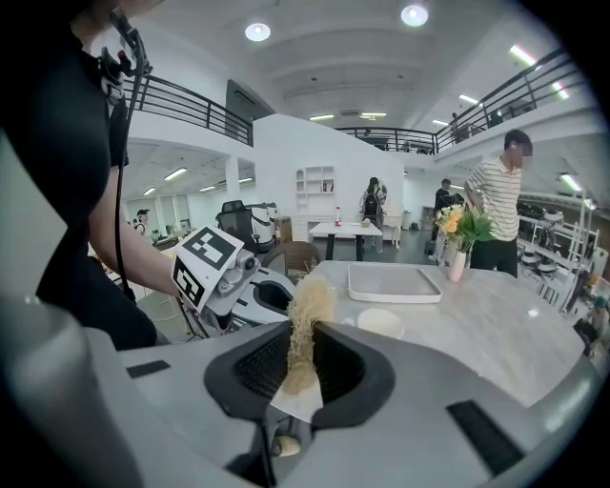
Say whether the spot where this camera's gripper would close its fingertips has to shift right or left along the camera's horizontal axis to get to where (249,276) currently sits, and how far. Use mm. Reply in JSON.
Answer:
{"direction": "left", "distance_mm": 70}

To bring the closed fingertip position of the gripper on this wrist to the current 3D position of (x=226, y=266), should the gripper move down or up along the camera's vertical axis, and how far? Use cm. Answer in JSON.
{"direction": "up", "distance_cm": 3.3}

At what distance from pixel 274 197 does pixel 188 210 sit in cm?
352.9

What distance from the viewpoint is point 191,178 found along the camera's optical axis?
144.28 inches

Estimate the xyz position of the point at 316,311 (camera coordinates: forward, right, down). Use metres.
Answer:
(0.106, 0.009, 0.048)

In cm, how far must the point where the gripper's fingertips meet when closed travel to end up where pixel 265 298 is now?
12.8

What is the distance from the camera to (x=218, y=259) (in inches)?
5.92

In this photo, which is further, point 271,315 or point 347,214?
point 347,214

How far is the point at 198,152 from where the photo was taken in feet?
7.463

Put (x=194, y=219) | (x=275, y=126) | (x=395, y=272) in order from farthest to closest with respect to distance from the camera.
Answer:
1. (x=194, y=219)
2. (x=275, y=126)
3. (x=395, y=272)

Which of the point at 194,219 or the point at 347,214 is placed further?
the point at 194,219

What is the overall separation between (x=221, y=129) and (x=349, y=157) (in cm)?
313.2

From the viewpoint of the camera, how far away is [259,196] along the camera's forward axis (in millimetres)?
3745

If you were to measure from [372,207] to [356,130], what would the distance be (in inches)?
134.26

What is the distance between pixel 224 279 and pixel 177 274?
5.6cm

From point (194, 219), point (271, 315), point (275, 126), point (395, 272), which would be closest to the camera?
point (271, 315)

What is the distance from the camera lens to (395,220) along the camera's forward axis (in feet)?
9.774

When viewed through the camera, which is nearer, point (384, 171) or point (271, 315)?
point (271, 315)

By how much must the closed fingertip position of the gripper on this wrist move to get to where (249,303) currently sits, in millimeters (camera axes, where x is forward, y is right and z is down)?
(55, -60, 13)

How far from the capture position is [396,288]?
43.0 cm

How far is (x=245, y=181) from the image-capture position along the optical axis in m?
4.078

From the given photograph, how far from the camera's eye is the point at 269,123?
10.403ft

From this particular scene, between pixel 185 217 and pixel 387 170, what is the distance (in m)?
6.383

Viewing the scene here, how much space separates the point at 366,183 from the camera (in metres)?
2.963

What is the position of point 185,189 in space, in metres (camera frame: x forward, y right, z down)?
(4.004, -4.237, -2.123)

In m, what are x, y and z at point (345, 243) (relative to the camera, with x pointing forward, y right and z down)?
(3.223, 0.924, -0.127)

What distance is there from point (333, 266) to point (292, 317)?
55.6 centimetres
